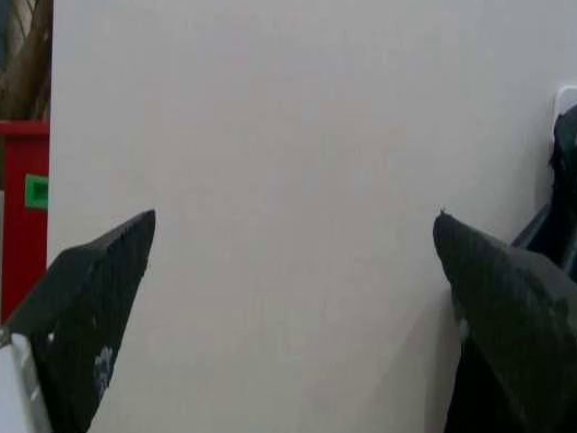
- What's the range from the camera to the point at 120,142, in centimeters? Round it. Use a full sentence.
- The depth of the point at 120,142 is 39 cm.
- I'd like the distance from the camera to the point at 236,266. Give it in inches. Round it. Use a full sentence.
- The point at 236,266 is at a depth of 16 in.
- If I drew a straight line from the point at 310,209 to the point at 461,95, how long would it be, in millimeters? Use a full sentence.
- The estimated distance from the point at 461,95 to the point at 310,209 is 191 mm.
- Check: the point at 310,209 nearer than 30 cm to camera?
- No.
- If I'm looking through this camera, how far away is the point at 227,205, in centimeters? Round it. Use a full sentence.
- Looking through the camera, the point at 227,205 is about 40 cm away.
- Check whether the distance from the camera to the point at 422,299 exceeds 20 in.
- No.
